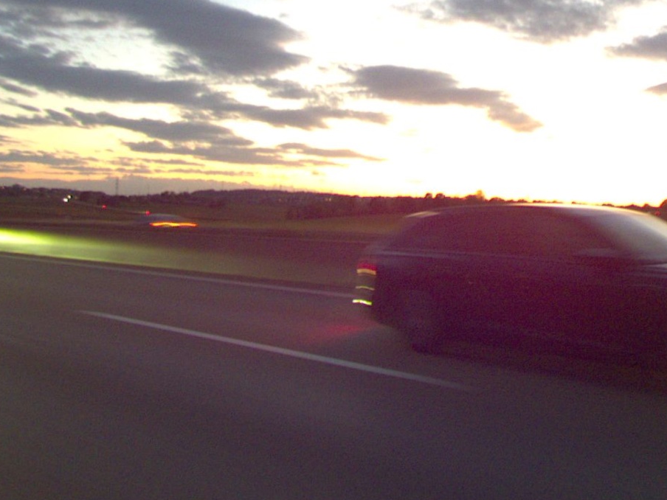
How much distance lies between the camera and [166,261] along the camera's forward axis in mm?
17672

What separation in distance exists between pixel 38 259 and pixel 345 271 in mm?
16594

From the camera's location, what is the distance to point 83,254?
20737 mm

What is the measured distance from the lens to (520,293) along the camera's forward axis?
20.9ft

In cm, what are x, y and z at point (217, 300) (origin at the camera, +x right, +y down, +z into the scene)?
(-178, 75, 1191)

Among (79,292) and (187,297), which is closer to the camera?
(187,297)

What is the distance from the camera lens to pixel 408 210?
27.2 ft

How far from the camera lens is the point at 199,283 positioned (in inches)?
572

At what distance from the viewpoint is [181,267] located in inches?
672

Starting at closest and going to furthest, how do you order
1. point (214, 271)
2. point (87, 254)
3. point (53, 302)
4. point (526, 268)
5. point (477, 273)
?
1. point (526, 268)
2. point (477, 273)
3. point (53, 302)
4. point (214, 271)
5. point (87, 254)

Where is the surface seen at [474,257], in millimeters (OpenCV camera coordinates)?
(1353, 63, 6952)

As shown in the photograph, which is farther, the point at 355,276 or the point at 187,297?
the point at 187,297

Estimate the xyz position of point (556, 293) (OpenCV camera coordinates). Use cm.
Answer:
(197, 37, 635)

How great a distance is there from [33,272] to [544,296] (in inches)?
554

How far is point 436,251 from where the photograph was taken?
727 centimetres

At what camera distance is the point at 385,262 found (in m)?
7.61

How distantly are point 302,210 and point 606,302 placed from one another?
3.87 m

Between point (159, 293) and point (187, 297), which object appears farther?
point (159, 293)

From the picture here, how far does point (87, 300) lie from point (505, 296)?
7775 mm

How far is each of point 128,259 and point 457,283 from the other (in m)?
13.6

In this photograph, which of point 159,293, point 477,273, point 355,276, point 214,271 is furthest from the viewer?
point 214,271

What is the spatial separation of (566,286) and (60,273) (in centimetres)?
1353

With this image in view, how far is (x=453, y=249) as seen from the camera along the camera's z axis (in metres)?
7.37
